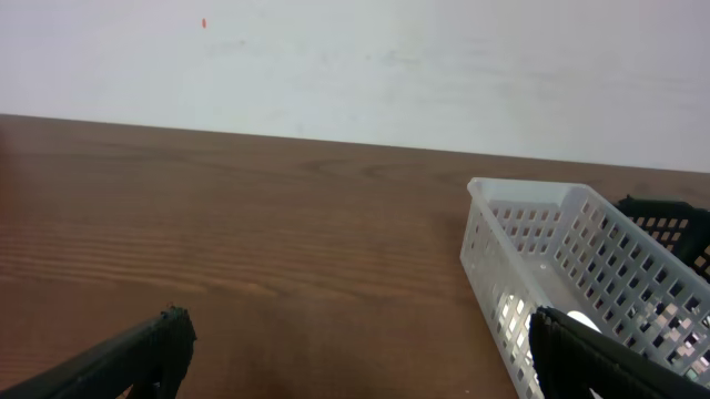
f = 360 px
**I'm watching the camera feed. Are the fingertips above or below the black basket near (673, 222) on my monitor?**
The fingertips appear below the black basket near (673, 222) in the shot.

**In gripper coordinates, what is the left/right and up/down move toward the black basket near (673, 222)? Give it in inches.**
It's 12.9 inches right and 4.4 inches down in the gripper's frame.

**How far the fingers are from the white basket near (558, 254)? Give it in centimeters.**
36.2 centimeters, roughly.

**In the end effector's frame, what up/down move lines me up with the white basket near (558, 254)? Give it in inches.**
The gripper should go 5.9 inches down.

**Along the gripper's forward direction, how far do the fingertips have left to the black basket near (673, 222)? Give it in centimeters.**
Looks like 25.3 centimeters.

